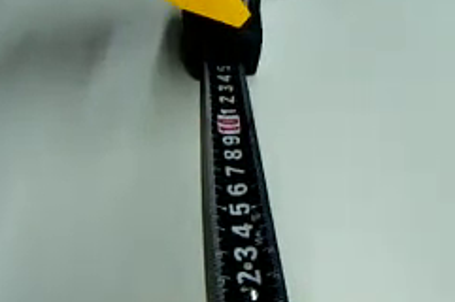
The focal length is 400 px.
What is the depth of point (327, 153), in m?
0.188
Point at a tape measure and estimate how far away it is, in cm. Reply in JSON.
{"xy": [244, 276], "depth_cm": 12.5}
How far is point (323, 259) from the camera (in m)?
0.146
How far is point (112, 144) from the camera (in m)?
0.191
